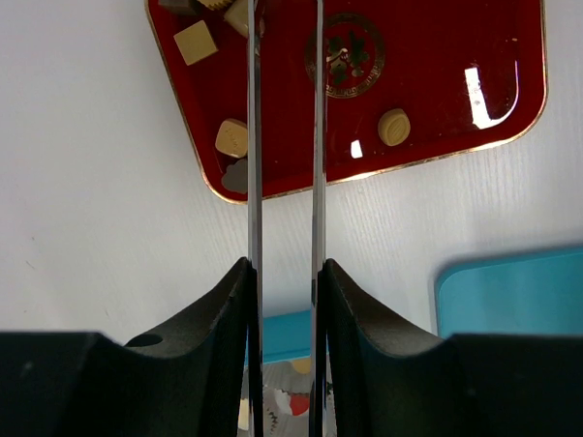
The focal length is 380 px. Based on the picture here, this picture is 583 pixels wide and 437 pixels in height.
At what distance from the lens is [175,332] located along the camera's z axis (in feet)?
0.26

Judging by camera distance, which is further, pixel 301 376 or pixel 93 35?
pixel 301 376

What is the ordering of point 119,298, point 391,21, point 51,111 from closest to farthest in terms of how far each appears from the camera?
point 391,21, point 51,111, point 119,298

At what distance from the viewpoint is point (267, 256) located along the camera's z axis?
32.5 cm

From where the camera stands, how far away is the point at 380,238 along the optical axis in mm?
309

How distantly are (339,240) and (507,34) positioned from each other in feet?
0.61

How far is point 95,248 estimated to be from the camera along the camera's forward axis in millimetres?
341

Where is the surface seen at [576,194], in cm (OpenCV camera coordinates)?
(21.4, -1.8, 28.0)

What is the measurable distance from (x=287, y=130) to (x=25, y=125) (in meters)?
0.21

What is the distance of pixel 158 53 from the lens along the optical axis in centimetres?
27.9

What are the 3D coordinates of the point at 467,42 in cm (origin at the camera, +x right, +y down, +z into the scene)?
(11.8, -11.9, 25.4)

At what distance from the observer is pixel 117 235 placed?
334 mm

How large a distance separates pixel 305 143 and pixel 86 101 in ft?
0.57

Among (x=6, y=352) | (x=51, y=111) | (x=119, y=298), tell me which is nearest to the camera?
(x=6, y=352)

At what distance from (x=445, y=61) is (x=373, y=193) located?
0.10m

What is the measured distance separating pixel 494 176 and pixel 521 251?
6.9 cm

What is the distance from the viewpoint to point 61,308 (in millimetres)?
368

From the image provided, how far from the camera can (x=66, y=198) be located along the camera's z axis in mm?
326

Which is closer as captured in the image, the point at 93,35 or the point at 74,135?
the point at 93,35

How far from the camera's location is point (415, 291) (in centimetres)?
32.1

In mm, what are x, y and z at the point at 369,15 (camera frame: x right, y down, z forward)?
(52, -137, 255)

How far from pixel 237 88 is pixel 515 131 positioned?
0.20m

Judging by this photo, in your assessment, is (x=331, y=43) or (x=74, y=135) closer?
(x=331, y=43)
